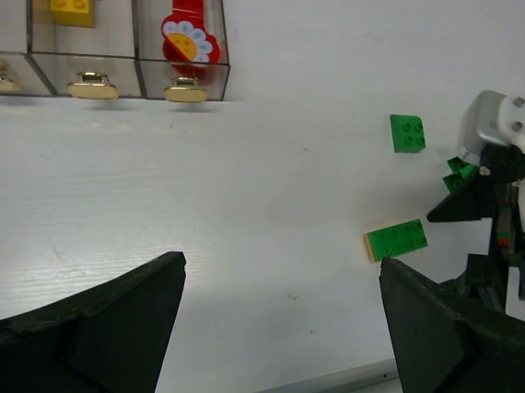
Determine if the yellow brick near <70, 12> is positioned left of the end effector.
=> yes
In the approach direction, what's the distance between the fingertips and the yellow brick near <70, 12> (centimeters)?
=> 28.8 centimeters
